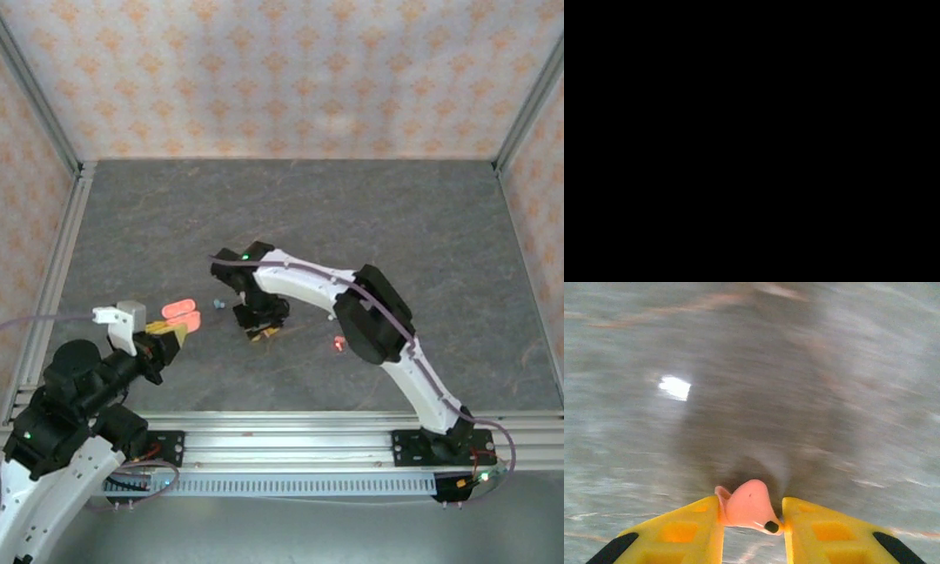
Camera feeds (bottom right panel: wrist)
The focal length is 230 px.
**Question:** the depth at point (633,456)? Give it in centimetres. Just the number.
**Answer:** 8.2

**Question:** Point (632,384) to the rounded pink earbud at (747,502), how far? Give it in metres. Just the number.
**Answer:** 0.052

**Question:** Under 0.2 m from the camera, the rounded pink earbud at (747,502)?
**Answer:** yes

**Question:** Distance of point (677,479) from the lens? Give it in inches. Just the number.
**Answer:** 3.4

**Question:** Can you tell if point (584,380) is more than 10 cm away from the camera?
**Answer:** no

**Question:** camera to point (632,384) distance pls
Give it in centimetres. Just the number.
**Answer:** 6.7

